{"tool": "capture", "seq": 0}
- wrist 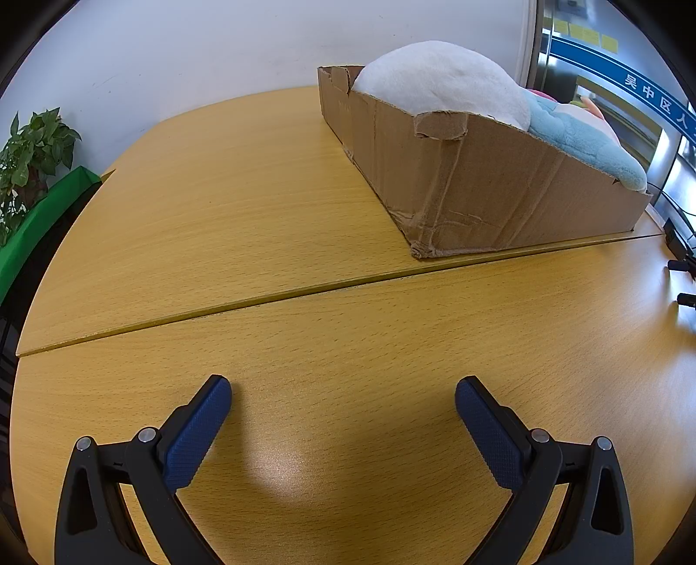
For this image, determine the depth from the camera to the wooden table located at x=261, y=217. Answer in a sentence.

The wooden table located at x=261, y=217 is at a depth of 0.183 metres.

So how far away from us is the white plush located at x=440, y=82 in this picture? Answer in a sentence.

The z-distance from the camera to the white plush located at x=440, y=82 is 0.133 metres.

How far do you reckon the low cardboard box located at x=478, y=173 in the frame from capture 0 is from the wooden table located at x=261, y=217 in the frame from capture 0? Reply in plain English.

Straight-line distance, the low cardboard box located at x=478, y=173 in the frame from capture 0 to the wooden table located at x=261, y=217 in the frame from capture 0: 0.147 metres.

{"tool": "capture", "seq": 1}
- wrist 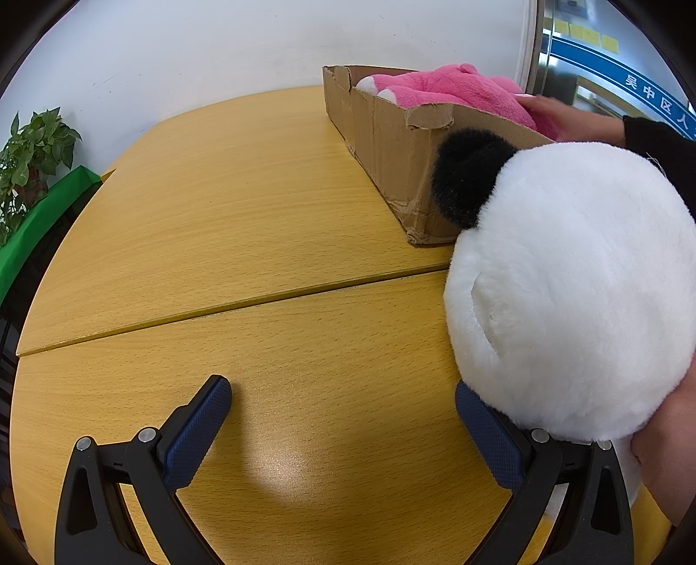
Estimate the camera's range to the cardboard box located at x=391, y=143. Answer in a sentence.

From the lens, the cardboard box located at x=391, y=143 is about 0.139 metres away.

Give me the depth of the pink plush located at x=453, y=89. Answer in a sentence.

Seen from the camera, the pink plush located at x=453, y=89 lies at a depth of 0.238 metres.

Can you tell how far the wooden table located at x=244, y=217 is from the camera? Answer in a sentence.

The wooden table located at x=244, y=217 is at a depth of 0.184 metres.

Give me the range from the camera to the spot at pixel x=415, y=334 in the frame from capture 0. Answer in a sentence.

The z-distance from the camera to the spot at pixel x=415, y=334 in the frame from capture 0 is 0.127 metres.

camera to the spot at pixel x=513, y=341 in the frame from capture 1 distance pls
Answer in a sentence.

The distance between the camera and the spot at pixel x=513, y=341 in the frame from capture 1 comes out to 0.070 metres.

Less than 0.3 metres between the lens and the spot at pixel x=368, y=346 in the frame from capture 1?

Yes.

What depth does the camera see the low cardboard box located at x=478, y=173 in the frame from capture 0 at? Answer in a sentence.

The distance from the camera to the low cardboard box located at x=478, y=173 in the frame from capture 0 is 0.109 metres.

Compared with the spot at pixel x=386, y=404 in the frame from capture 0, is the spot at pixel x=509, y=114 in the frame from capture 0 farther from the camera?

Yes.

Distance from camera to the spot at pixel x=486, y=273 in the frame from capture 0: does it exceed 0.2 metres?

No.

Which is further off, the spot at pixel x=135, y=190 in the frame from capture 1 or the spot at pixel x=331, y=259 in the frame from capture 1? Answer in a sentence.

Comparing the spot at pixel x=135, y=190 in the frame from capture 1 with the spot at pixel x=331, y=259 in the frame from capture 1, the object at greater depth is the spot at pixel x=135, y=190 in the frame from capture 1.

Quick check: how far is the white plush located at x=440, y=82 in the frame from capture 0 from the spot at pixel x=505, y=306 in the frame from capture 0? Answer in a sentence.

The white plush located at x=440, y=82 in the frame from capture 0 and the spot at pixel x=505, y=306 in the frame from capture 0 are 0.160 metres apart.

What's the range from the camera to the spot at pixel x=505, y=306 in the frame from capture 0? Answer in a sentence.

The depth of the spot at pixel x=505, y=306 in the frame from capture 0 is 0.140 metres.

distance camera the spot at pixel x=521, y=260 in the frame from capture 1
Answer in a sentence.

The spot at pixel x=521, y=260 in the frame from capture 1 appears at a camera distance of 0.068 metres.

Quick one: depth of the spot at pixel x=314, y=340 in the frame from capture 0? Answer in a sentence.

The distance from the camera to the spot at pixel x=314, y=340 in the frame from capture 0 is 0.126 metres.

